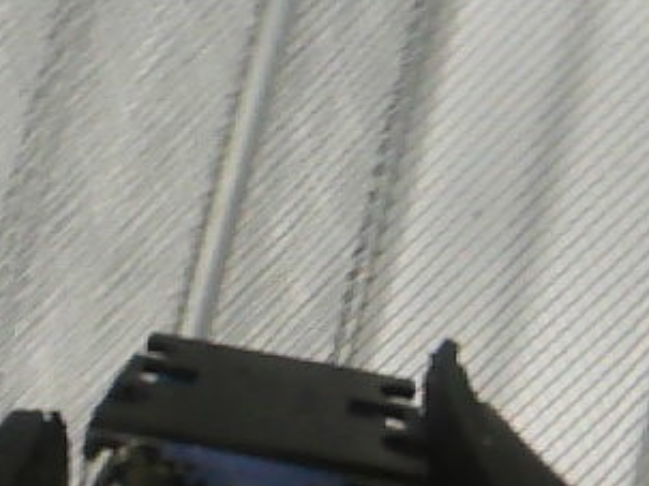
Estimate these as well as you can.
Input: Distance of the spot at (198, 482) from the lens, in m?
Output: 0.108 meters
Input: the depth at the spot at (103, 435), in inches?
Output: 4.3 inches
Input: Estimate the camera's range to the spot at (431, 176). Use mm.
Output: 335 millimeters
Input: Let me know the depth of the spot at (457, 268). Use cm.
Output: 33.4 centimeters
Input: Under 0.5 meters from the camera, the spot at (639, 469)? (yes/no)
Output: yes
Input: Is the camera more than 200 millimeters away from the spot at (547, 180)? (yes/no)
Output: yes
